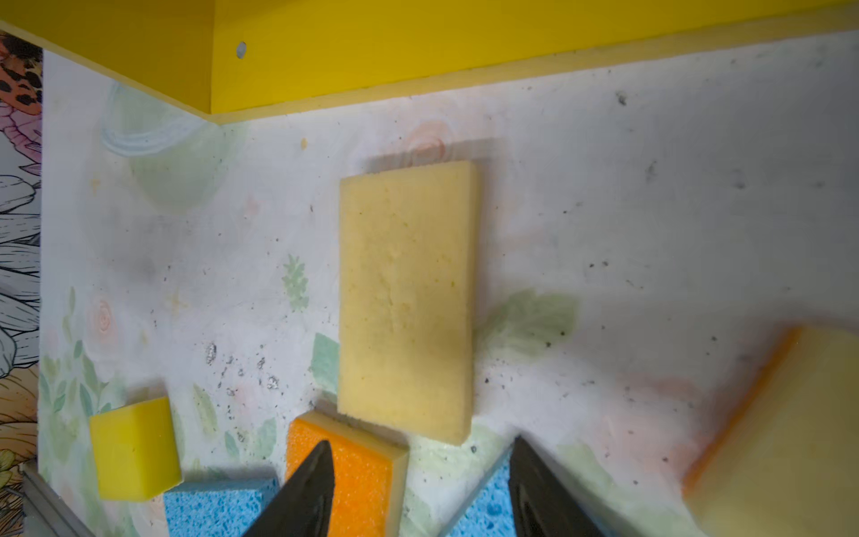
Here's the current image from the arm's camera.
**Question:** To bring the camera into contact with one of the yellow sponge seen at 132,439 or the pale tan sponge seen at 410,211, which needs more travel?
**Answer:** the yellow sponge

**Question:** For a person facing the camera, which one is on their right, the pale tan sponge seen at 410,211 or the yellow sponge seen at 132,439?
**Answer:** the yellow sponge

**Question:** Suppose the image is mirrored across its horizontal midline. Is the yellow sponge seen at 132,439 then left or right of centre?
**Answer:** left

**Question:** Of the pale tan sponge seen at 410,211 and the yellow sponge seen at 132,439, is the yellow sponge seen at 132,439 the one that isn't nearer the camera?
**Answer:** yes

